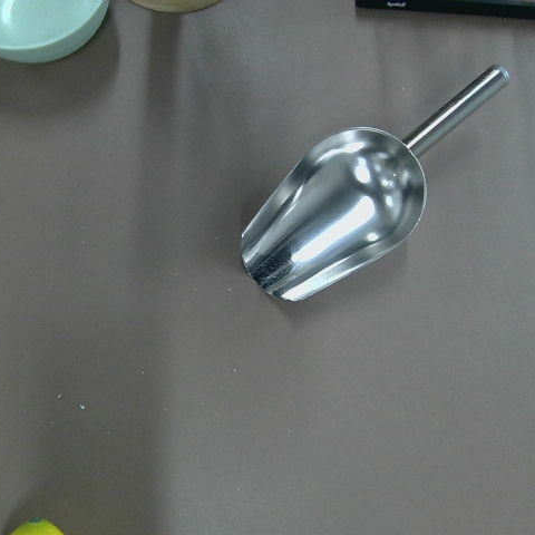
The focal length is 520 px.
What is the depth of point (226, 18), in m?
0.444
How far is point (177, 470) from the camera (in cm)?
38.5
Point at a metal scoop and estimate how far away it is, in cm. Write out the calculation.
Position in the image: (350, 201)
Edge pixels: (263, 289), (464, 89)
Size in the image = √((464 − 263)² + (289 − 89)²) = 284 px
Real size ≈ 21.2 cm
Depth = focal length × real size ÷ size in the image = 520 × 21.2 ÷ 284 = 38.8 cm
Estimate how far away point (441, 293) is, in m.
0.411
